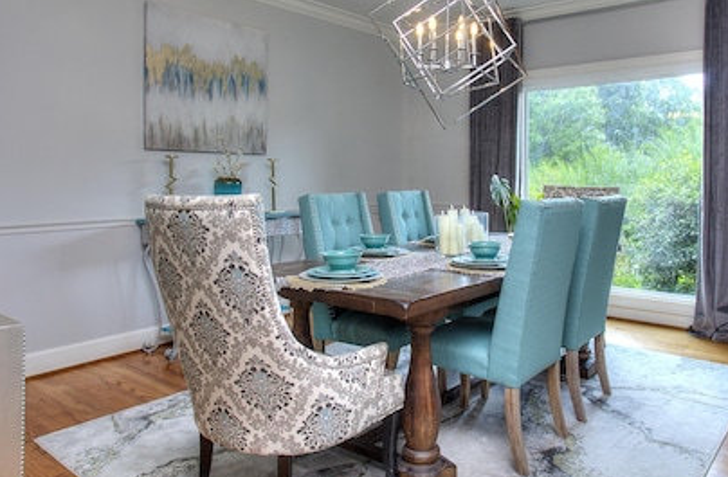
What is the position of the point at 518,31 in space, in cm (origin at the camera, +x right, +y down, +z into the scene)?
(138, -185, 479)

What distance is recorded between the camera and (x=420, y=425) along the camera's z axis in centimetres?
211

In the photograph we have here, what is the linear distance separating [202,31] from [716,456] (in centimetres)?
397

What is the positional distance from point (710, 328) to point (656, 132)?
5.04 feet

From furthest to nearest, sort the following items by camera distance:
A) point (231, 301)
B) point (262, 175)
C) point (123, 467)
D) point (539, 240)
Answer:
point (262, 175), point (123, 467), point (539, 240), point (231, 301)

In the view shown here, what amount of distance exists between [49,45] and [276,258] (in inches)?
82.7

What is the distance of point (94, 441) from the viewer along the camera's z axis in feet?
8.76

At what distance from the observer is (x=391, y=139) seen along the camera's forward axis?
5.69m

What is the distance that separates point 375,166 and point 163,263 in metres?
3.92

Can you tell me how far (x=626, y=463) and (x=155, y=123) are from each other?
11.2ft

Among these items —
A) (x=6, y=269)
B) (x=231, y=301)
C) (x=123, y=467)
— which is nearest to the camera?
(x=231, y=301)

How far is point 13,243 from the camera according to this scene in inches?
136

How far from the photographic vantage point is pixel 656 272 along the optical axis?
14.2 feet

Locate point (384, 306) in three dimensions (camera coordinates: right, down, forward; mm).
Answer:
(79, 227, 1951)

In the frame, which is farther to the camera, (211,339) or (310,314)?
(310,314)

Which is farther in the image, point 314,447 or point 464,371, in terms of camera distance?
point 464,371

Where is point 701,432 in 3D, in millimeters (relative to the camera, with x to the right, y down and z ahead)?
(1525, 875, 2469)

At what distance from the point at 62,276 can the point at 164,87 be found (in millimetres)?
1357

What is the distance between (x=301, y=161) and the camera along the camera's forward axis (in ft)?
16.0

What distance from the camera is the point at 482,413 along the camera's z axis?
9.20 ft

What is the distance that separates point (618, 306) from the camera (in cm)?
452

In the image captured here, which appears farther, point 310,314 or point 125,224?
point 125,224

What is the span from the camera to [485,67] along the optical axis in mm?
2360
